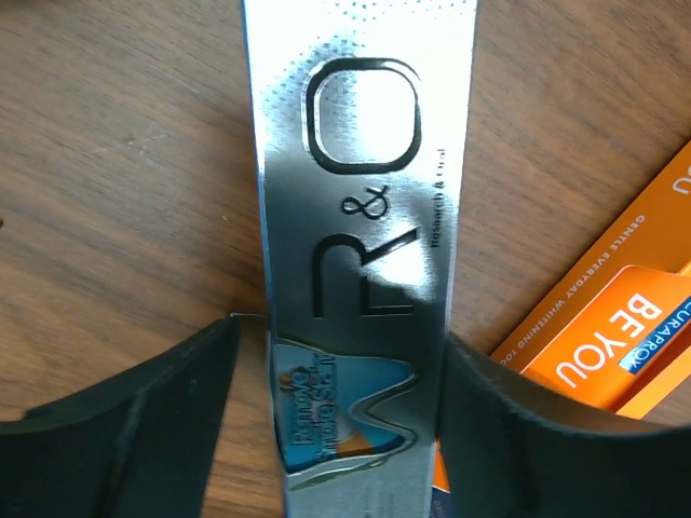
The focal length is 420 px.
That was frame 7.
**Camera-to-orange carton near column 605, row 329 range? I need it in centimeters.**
13.8

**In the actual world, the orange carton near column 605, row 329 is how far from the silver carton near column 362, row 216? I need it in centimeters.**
9.7

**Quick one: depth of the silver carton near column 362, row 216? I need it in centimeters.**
9.6

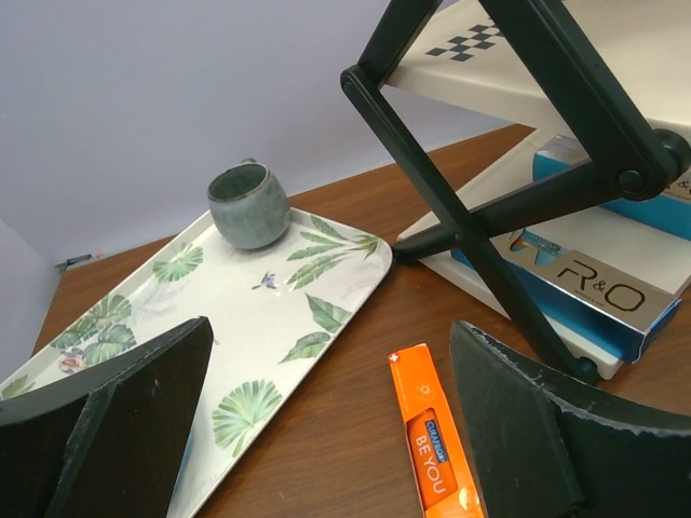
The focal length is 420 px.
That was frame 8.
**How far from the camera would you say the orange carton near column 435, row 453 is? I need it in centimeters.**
30.7

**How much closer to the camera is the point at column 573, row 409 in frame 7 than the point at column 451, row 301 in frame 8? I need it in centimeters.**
35.6

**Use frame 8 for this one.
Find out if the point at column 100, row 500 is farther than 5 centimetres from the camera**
yes

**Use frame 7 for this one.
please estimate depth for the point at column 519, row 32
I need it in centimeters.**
12.1

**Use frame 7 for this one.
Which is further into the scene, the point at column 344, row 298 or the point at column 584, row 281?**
point at column 584, row 281

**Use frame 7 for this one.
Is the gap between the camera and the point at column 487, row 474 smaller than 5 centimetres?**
no

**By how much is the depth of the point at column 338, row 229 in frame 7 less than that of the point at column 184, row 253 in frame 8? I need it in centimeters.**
47.9

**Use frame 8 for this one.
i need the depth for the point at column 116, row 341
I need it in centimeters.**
48.7

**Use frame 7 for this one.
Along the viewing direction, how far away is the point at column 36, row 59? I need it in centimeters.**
11.1

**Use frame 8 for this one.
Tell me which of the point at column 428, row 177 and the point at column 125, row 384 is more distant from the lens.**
point at column 428, row 177

